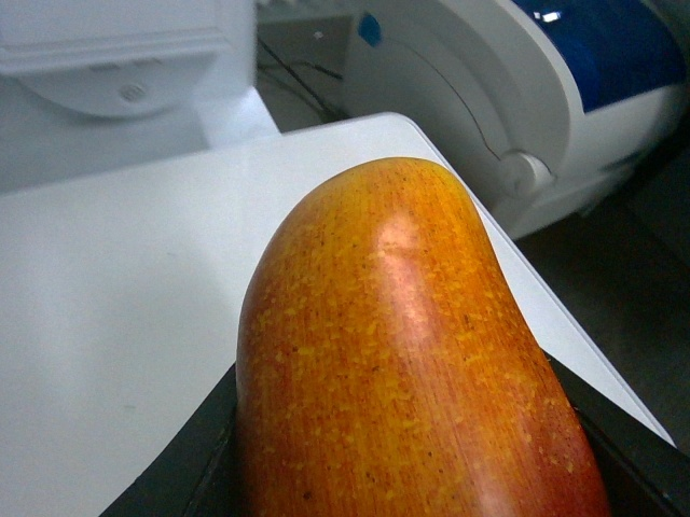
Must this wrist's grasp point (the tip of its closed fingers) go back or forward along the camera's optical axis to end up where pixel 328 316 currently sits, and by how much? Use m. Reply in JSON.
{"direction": "back", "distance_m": 0.035}

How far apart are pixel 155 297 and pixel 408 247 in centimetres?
17.3

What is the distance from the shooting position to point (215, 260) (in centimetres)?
22.4

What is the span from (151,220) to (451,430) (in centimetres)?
21.3

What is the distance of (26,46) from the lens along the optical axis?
0.669 feet

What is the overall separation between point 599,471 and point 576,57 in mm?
247

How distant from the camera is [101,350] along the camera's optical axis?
188 millimetres

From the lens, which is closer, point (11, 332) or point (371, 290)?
point (371, 290)

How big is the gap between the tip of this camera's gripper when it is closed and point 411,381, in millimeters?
41

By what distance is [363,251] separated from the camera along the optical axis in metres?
0.068

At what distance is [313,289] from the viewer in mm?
68

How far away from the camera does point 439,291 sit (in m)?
0.067

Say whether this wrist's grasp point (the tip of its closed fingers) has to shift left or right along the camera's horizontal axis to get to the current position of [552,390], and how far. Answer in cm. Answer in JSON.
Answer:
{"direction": "right", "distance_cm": 2.1}

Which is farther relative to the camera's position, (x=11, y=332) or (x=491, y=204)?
(x=491, y=204)

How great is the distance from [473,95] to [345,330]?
258mm

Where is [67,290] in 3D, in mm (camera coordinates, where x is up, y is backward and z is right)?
(-10, -199, -133)

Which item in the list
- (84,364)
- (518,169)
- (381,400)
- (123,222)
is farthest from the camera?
(518,169)

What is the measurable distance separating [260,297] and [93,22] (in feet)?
0.675

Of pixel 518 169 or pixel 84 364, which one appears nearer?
pixel 84 364

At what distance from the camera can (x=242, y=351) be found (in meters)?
0.074

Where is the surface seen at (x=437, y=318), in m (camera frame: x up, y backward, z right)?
(-0.007, -0.064, 0.012)

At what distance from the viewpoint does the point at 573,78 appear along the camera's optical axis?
0.241 meters

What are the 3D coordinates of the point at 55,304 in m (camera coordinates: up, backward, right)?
(-0.016, -0.195, -0.135)

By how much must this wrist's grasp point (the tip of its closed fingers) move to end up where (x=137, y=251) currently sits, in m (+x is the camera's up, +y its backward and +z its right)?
(0.031, -0.117, -0.118)

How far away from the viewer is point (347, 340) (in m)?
0.062

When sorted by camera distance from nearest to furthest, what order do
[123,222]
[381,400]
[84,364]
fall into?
[381,400] → [84,364] → [123,222]
